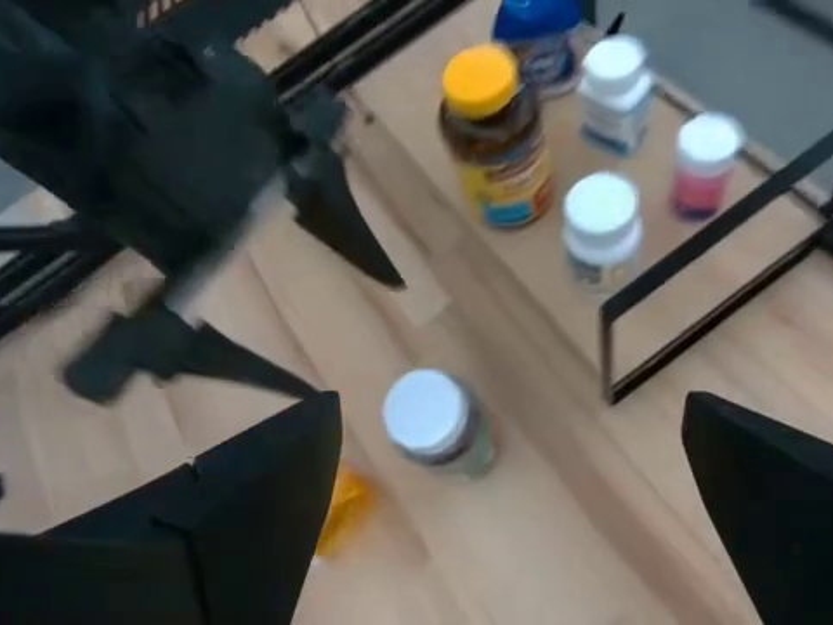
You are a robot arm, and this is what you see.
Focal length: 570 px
The distance from the gripper fingertips to the white cap located at (x=426, y=408) is what?
A) 243 mm B) 492 mm

A) 243 mm

